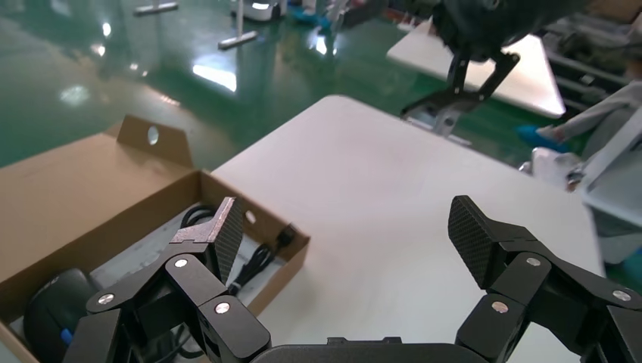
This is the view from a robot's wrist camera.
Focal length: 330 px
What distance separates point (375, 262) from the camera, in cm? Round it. Roughly 44cm.
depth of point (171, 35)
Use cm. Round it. Roughly 292cm.
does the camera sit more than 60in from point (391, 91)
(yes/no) Yes.
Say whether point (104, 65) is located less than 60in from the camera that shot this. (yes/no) No.
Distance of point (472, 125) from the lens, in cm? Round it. Roughly 256cm.
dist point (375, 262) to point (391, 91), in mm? Roughly 2613mm.
